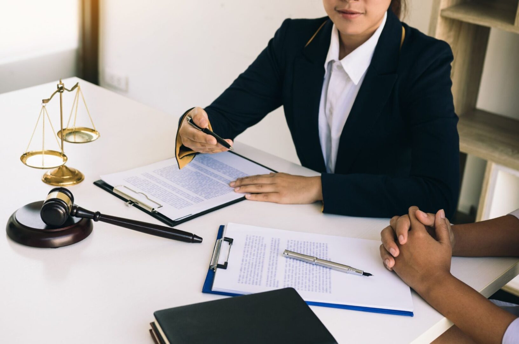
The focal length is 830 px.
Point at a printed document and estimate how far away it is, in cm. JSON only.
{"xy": [304, 276], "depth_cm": 117.5}
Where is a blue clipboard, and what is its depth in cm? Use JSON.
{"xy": [323, 304], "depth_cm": 112.7}
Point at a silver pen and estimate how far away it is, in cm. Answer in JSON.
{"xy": [324, 263], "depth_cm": 119.9}
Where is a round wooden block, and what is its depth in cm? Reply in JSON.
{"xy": [43, 232], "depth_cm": 120.1}
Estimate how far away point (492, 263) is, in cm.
126.3
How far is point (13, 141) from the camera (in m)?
1.51
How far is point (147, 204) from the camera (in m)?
1.32
